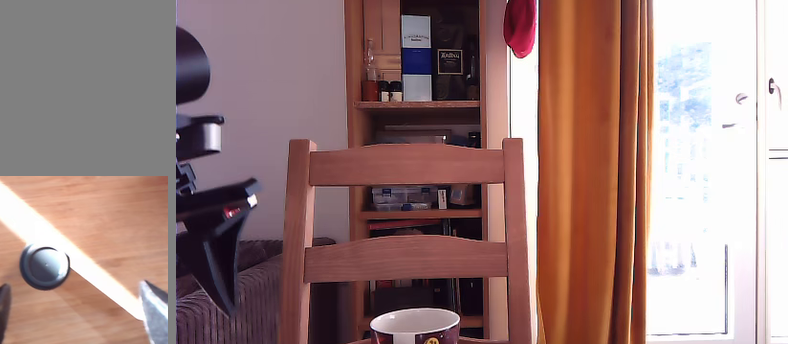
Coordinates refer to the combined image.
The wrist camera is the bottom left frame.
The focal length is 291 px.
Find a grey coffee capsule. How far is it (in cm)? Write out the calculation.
Location: (44, 267)
Edge pixels: (19, 265), (70, 268)
Apparent span = √((70 − 19)² + (268 − 265)²) = 51 px
Real span ≈ 3.6 cm
Distance from the camera = focal length × real span ÷ apparent span = 291 × 3.6 ÷ 51 = 20.5 cm
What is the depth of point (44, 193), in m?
0.246
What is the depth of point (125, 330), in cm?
25.0
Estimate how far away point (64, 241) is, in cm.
24.6
